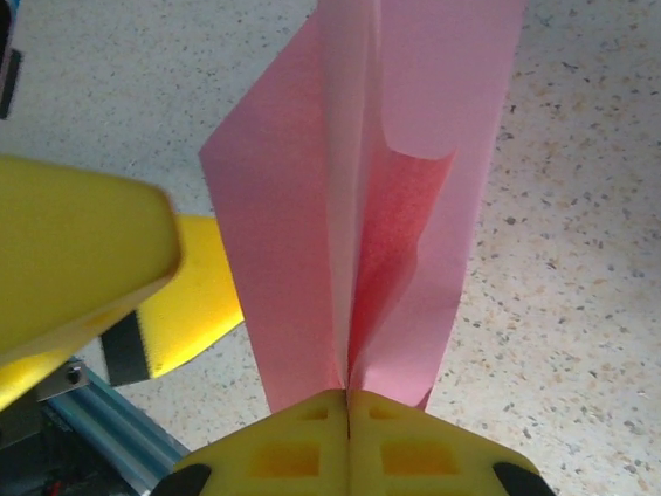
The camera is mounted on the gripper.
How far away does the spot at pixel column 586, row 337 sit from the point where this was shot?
6.8 in
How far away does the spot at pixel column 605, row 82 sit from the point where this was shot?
6.8 in
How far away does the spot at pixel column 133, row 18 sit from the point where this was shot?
14.4 in
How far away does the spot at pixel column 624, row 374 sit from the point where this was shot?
6.5 in
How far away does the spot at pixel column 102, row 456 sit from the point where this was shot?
13.8 in
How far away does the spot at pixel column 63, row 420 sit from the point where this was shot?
15.2 in
